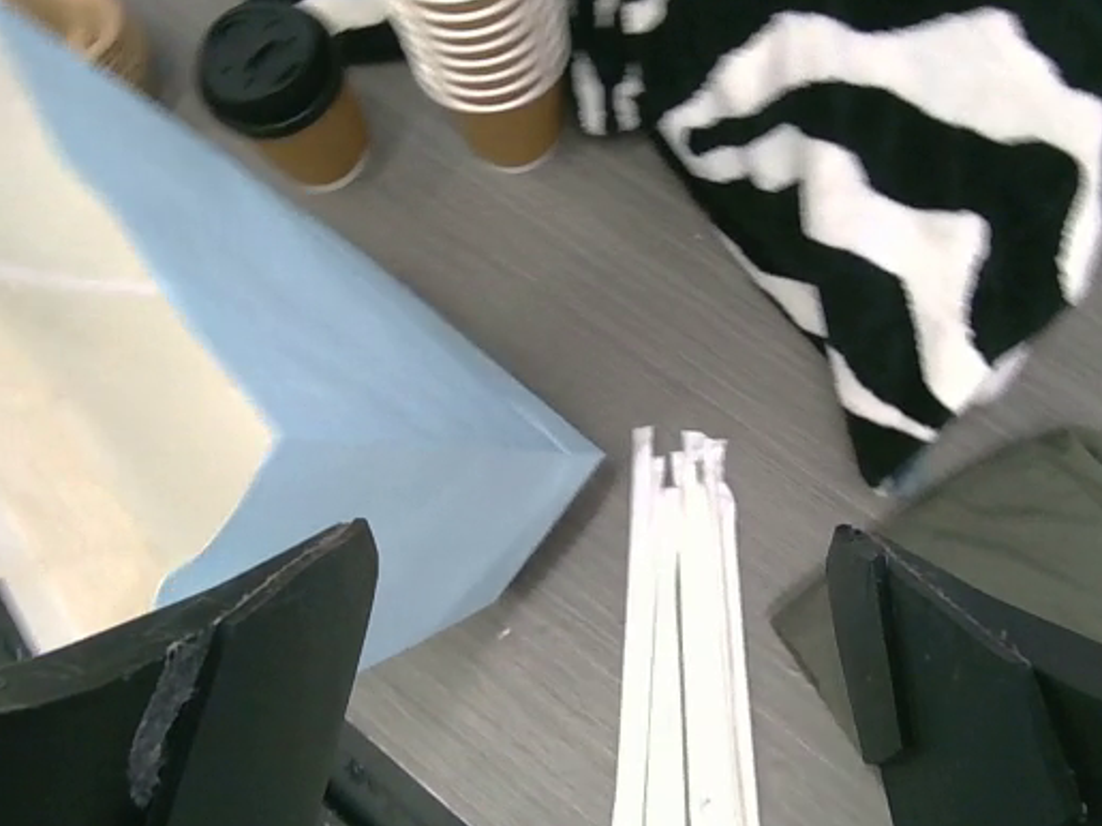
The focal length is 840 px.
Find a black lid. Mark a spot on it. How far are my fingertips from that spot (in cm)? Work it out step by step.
Where the fingertips would meet: pixel (601, 552), depth ≈ 14.9 cm
Black lid: pixel (268, 71), depth ≈ 47.6 cm
Ahead = object depth − fingertip depth = 47.6 − 14.9 = 32.7 cm
Right of the fingertips ≈ -19.7 cm
Down from the fingertips ≈ -23.5 cm
Straight-line distance = √(ahead² + right² + down²) = √(32.7² + (-19.7)² + (-23.5)²) = 44.8 cm
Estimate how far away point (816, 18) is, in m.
0.401
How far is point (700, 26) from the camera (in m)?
0.430
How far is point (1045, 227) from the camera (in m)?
0.416
